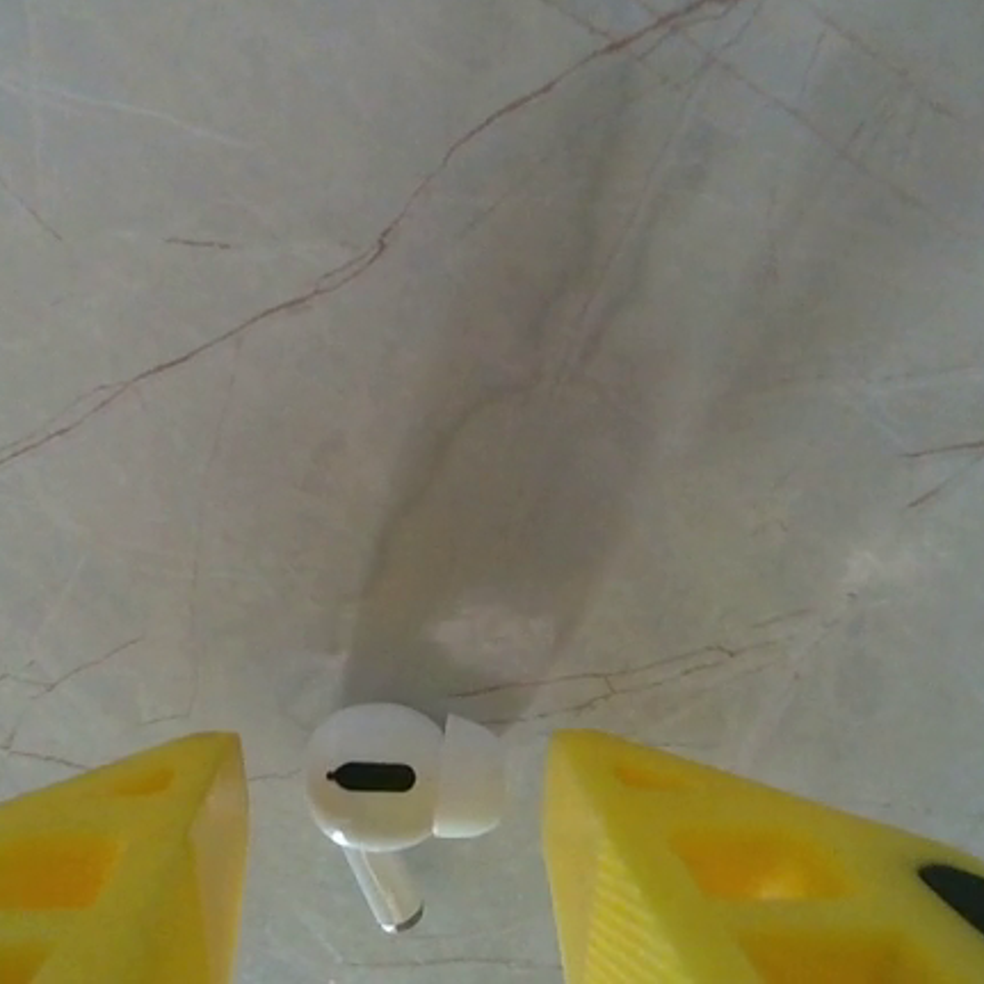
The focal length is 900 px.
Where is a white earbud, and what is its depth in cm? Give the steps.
Pixel: (396, 784)
Edge pixels: (315, 731), (445, 836)
Size in pixels = sqrt((445 - 315)**2 + (836 - 731)**2) = 167 px
Physical size ~ 1.8 cm
Depth = focal length * physical size / size in pixels = 900 * 1.8 / 167 = 9.7 cm
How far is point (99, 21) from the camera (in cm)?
8.4
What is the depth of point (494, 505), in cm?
9.3
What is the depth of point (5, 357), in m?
0.10
